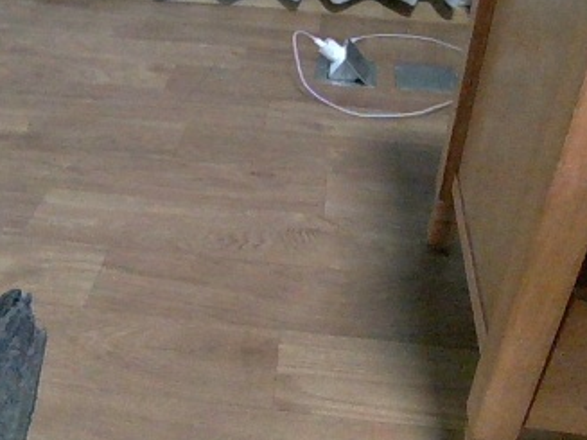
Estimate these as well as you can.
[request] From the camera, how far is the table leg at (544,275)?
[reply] 20.3in
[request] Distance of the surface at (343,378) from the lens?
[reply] 32.0in
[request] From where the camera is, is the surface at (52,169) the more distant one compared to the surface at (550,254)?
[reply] yes
